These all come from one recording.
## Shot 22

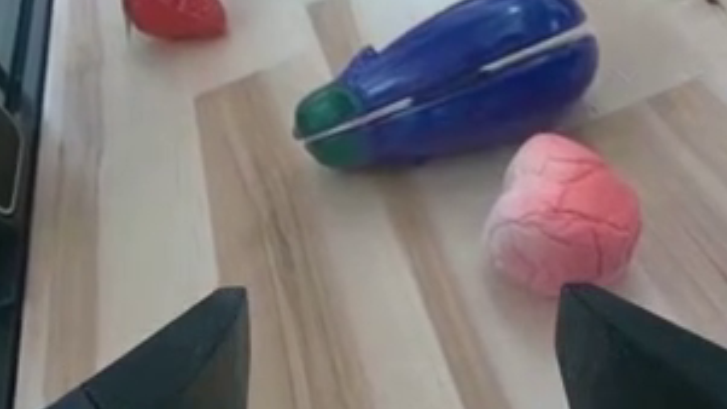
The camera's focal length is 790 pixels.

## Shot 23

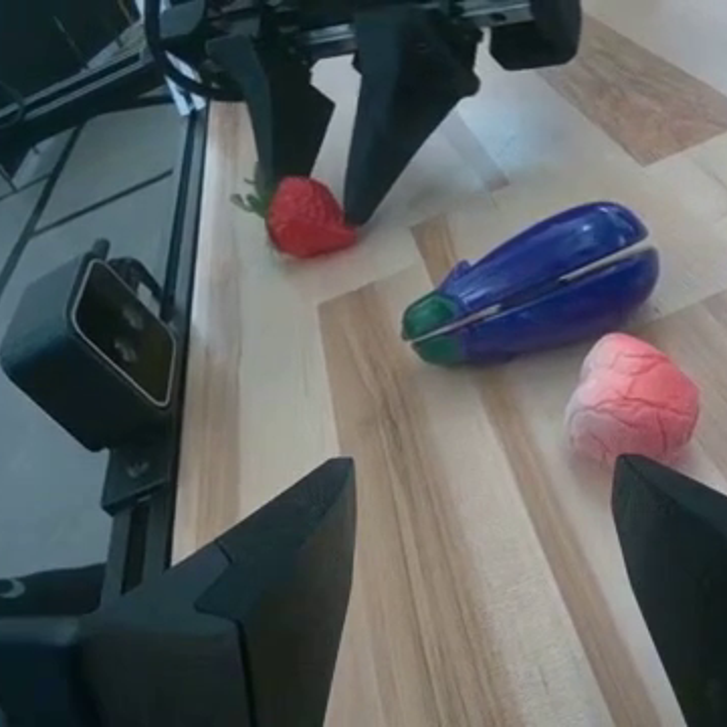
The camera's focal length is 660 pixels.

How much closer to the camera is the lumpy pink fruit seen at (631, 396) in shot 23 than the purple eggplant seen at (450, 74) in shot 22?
3.7 centimetres
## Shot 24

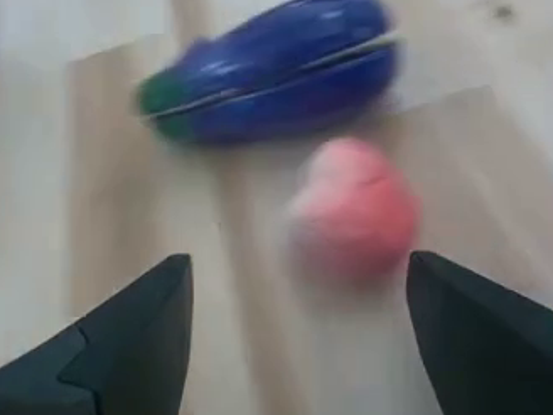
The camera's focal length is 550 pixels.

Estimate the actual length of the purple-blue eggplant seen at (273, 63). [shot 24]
6.7 centimetres
